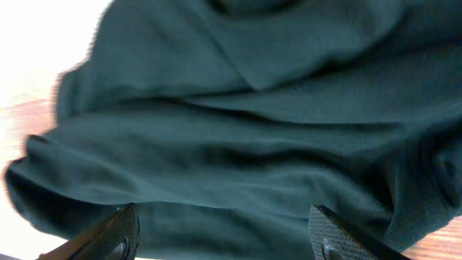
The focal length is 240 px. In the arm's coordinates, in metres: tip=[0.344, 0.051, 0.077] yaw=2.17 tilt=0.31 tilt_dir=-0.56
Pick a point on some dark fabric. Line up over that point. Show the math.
Dark fabric: at (244, 114)
Where the gripper would land: (254, 142)
Error right in the picture ≈ -0.008 m
Error up in the picture ≈ 0.016 m
Picture right, in the arm's axes = (cos(yaw), sin(yaw)) = (cos(2.17), sin(2.17)) = (-0.564, 0.826)
Picture up, in the arm's axes = (-sin(yaw), cos(yaw)) = (-0.826, -0.564)
Move = error right * picture right + error up * picture up = -0.008 * (-0.564, 0.826) + 0.016 * (-0.826, -0.564) = (-0.009, -0.016) m
Goal = tip + move = (0.344, 0.051) + (-0.009, -0.016) = (0.335, 0.035) m
Length of the move = sqrt((-0.009)^2 + (-0.016)^2) = 0.018 m
Already lined up (within 0.02 m)? 0.018 < 0.02, so yes
